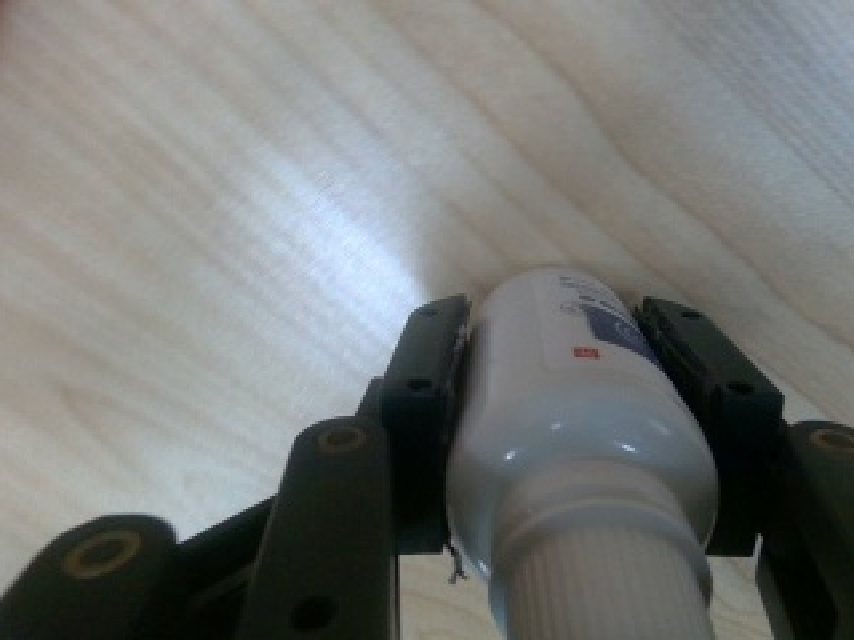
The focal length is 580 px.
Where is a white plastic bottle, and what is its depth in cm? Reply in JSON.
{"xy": [580, 484], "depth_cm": 6.1}
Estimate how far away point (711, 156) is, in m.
0.101
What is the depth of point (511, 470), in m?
0.066
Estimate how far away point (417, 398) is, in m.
0.072
